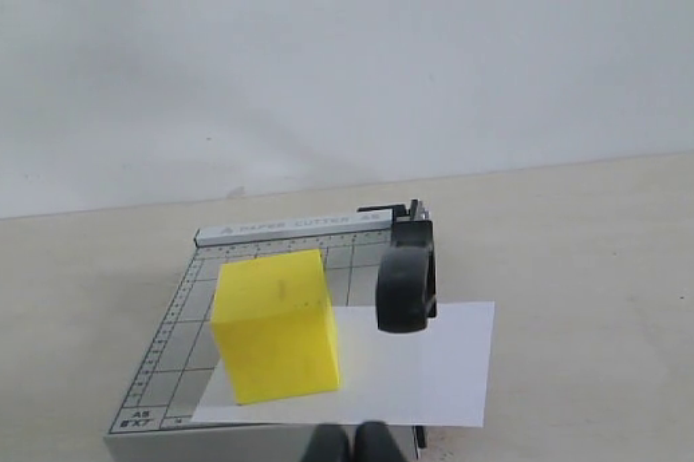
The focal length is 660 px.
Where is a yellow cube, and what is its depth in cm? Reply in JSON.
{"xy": [271, 320], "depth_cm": 34.5}
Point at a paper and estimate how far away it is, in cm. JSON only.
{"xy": [417, 378], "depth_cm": 37.5}
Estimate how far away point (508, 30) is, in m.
0.567
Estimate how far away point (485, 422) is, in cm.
39.0
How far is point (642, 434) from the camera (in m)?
0.366
